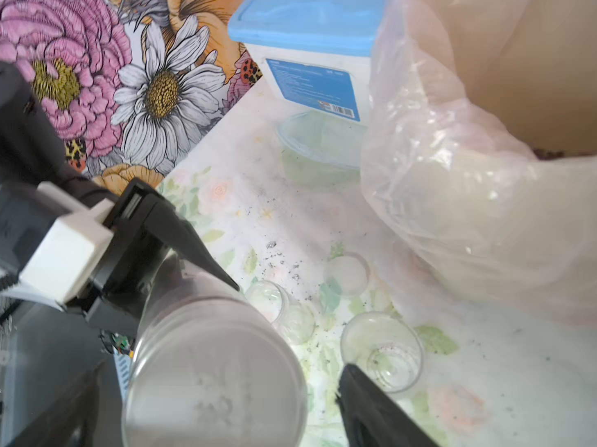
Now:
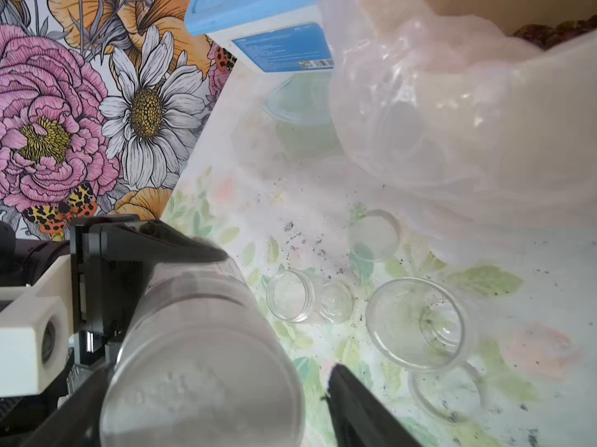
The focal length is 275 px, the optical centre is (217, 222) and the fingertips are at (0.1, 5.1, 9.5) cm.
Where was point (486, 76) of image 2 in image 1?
[508, 163]
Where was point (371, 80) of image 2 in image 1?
[415, 137]
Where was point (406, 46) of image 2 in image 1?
[452, 118]
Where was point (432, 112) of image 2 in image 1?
[459, 178]
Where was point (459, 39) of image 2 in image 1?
[490, 128]
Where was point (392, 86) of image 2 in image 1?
[433, 147]
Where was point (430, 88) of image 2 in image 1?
[463, 158]
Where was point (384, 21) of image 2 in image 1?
[433, 93]
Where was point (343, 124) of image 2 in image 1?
[372, 165]
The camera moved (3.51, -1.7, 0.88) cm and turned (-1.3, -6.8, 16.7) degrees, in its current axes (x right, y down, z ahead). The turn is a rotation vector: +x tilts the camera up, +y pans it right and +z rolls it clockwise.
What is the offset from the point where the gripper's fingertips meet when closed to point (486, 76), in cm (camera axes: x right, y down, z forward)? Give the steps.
In image 1: (508, 163)
Lens distortion: small
Corrected for the turn = (508, 163) rotated by (1.3, 6.8, -16.7) degrees = (553, 48)
Disparity in x = 553 - 486 = 67 px
Pixels from centre = 553 - 217 = 336 px
Depth = (focal length × move right - pixels from centre × move ahead) / disparity = (275 × 3.51 - 336 × 0.88) / 67 = (965.25 - 295.68) / 67 = 669.57 / 67 = 10.0 cm
Right of the camera ≈ 9.8 cm
Down from the camera ≈ -5.0 cm
From the fingertips = (right, down, depth) - fingertips = (9.8, -5.0, 10.0) - (0.1, 5.1, 9.5) = (9.7, -10.1, 0.5) cm
Between the fingers? no
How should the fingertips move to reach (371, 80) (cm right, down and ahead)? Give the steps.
In image 1: (415, 137)
Lens distortion: small
Corrected for the turn = (415, 137) rotated by (1.3, 6.8, -16.7) degrees = (433, 58)
Disparity in x = 433 - 371 = 62 px
Pixels from centre = 433 - 217 = 216 px
Depth = (focal length × move right - pixels from centre × move ahead) / disparity = (275 × 3.51 - 216 × 0.88) / 62 = (965.25 - 190.08) / 62 = 775.17 / 62 = 12.5 cm
Right of the camera ≈ 7.0 cm
Down from the camera ≈ -6.0 cm
From the fingertips = (right, down, depth) - fingertips = (7.0, -6.0, 12.5) - (0.1, 5.1, 9.5) = (6.9, -11.1, 3.0) cm
Between the fingers? no
